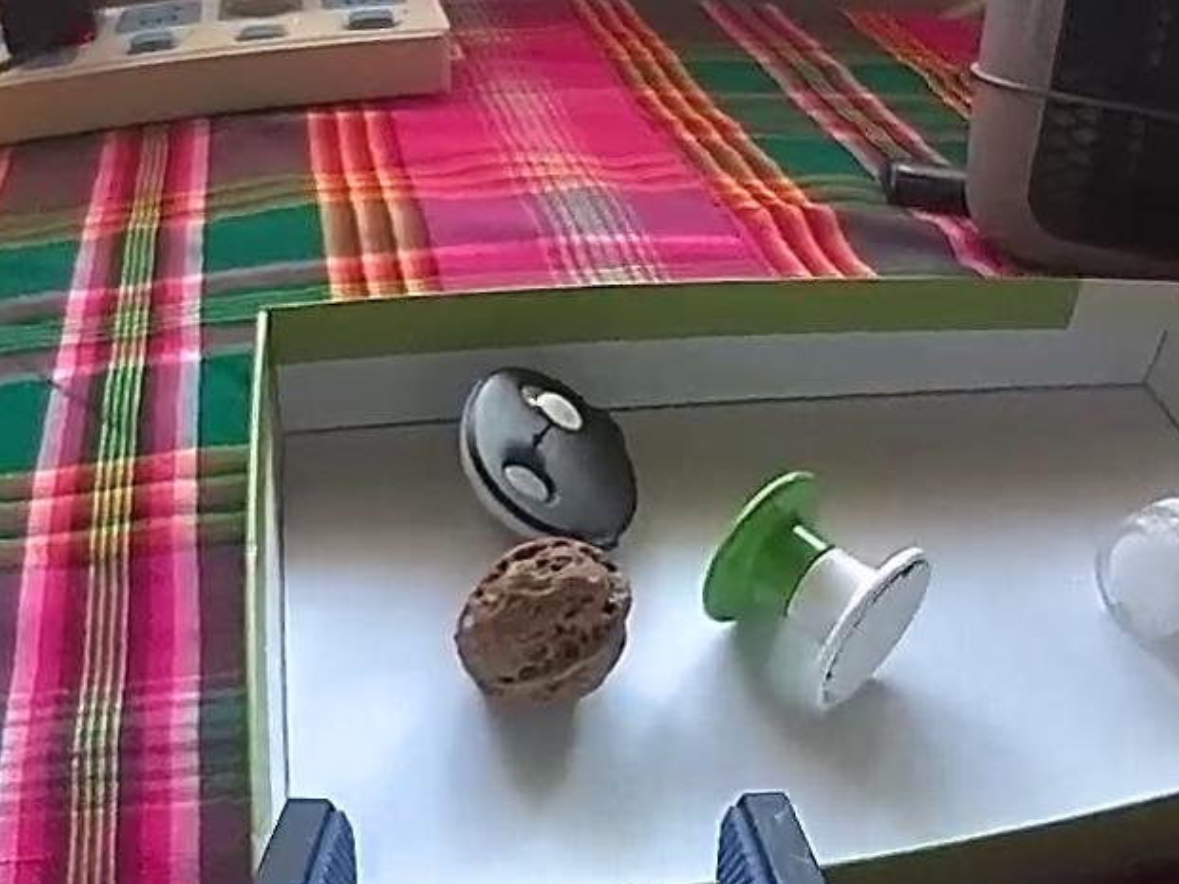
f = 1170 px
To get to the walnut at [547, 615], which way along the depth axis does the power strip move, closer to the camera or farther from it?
closer

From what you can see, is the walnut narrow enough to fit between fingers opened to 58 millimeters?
yes

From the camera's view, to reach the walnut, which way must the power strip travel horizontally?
right

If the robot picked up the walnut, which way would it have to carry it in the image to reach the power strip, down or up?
up

